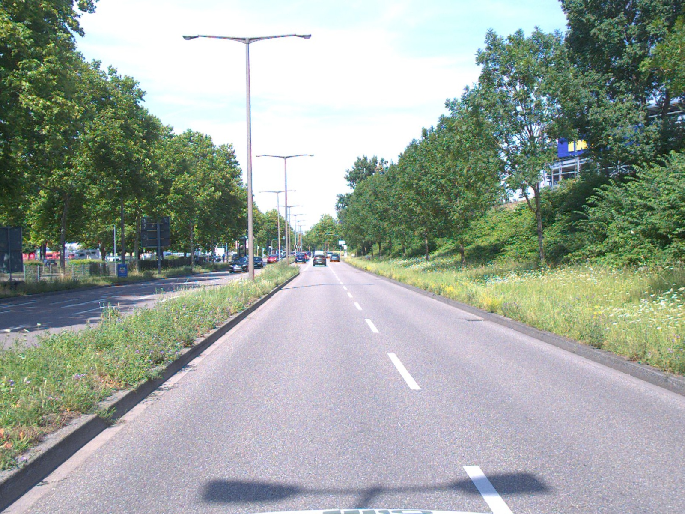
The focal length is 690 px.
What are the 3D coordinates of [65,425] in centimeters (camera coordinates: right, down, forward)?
(-220, 127, 548)

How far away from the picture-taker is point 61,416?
5.61 metres

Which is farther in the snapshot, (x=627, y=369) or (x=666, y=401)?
(x=627, y=369)

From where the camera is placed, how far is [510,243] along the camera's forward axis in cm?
4376

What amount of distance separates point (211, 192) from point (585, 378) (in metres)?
69.4

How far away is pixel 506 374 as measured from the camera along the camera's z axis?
8938 mm

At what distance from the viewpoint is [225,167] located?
78.6 meters

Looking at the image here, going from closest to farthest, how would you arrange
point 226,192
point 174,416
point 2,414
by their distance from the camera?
point 2,414, point 174,416, point 226,192

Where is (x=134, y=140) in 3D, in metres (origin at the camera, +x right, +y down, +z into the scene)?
(-12.14, -6.46, 40.20)

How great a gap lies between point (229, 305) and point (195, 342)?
5.65 metres

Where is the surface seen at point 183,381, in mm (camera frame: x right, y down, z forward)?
(-1940, 1442, 8398)

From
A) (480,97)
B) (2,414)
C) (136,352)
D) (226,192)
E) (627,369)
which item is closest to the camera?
(2,414)

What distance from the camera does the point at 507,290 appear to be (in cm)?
1904

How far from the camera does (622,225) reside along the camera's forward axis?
23720 mm

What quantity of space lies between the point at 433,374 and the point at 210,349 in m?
3.98

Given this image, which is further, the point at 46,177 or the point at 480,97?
the point at 46,177

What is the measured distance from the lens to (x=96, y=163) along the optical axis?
39.7m

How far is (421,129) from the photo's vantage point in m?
40.2

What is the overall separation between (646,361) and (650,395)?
147cm

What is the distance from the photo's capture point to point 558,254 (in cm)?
3253

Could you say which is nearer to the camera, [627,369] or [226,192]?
[627,369]

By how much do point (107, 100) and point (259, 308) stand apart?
80.3 feet

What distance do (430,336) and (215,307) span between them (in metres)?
4.96
